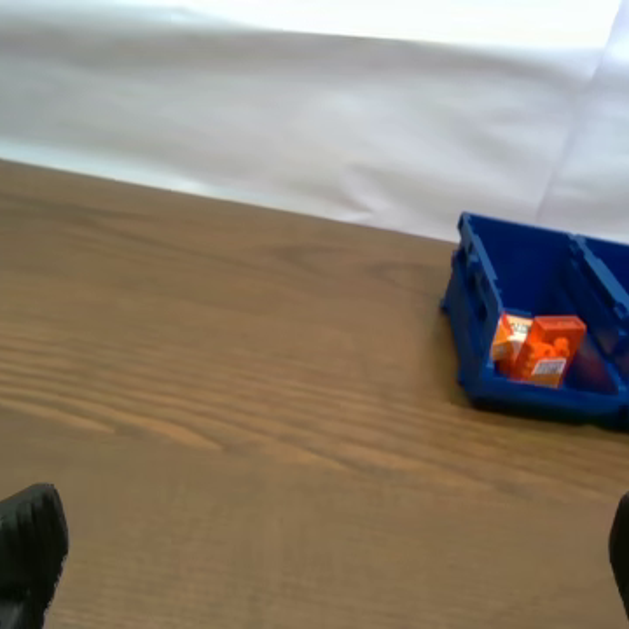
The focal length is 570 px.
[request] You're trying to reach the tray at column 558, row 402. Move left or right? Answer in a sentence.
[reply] From the hand's current position, the tray at column 558, row 402 is to the right.
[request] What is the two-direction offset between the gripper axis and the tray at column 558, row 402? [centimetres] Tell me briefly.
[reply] Shift 13.8 cm right and 14.5 cm down.
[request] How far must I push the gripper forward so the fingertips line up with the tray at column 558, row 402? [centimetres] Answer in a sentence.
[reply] In the gripper's forward direction, the gap from the tips to the tray at column 558, row 402 measures 24.8 cm.
